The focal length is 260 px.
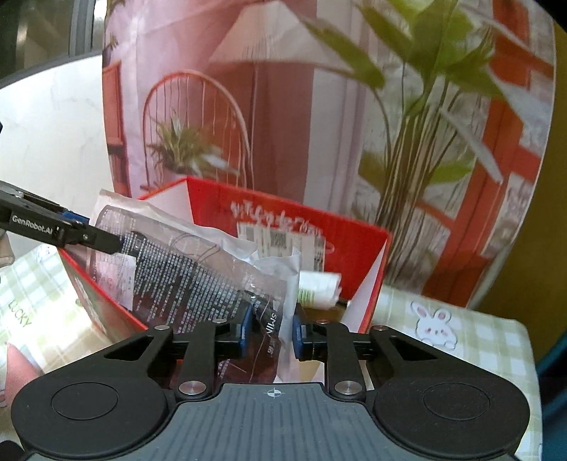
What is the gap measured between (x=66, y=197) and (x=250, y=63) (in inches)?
41.50

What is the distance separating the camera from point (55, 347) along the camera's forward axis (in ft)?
0.81

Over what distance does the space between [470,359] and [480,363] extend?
0.063 ft

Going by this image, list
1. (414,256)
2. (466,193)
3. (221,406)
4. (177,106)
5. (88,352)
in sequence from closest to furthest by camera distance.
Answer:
(221,406) → (88,352) → (466,193) → (414,256) → (177,106)

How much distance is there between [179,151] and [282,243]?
41.2 centimetres

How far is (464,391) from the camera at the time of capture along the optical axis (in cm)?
4.5

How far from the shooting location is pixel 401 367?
62mm

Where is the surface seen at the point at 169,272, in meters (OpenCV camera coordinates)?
(-0.066, 0.016, 0.163)

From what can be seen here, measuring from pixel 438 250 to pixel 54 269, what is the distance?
0.70m

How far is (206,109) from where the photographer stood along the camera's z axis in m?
0.50

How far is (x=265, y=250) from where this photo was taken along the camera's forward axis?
0.37 m

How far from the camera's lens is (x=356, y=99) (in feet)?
1.18

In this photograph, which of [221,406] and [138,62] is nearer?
[221,406]

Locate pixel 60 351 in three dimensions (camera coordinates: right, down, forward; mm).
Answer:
(-276, 135, 245)

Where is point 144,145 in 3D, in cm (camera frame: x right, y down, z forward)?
(-38.1, -30.8, 69.3)

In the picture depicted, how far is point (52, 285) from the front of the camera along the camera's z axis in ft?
1.11

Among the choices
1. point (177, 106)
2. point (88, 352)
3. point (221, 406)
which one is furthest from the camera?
point (177, 106)

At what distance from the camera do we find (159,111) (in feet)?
1.92

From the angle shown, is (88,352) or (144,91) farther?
(144,91)

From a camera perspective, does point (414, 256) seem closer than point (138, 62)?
Yes

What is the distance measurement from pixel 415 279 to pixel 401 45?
416mm

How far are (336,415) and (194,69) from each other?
0.62m

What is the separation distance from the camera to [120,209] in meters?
0.18
